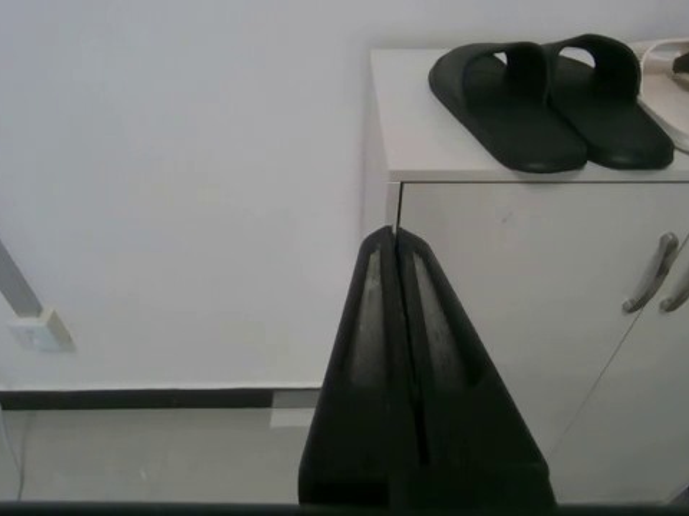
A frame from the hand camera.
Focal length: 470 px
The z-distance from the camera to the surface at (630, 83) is 14.4 inches.
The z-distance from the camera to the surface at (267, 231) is 25.7 inches.
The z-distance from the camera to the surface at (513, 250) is 13.7 inches.
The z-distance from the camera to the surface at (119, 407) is 35.7 inches.
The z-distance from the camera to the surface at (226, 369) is 33.7 inches.
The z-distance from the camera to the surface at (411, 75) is 16.9 inches.
